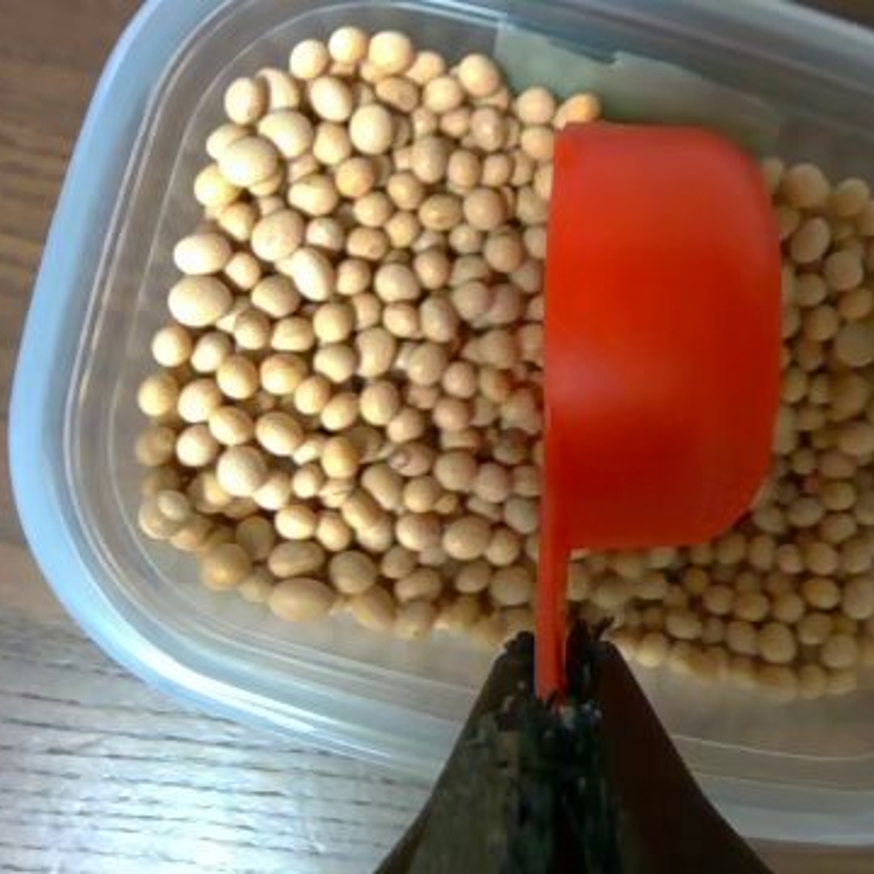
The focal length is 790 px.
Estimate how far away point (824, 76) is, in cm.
12.3
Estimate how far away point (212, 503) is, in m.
0.120
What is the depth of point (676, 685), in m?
0.145
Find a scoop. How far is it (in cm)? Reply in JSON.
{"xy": [661, 231], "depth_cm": 9.8}
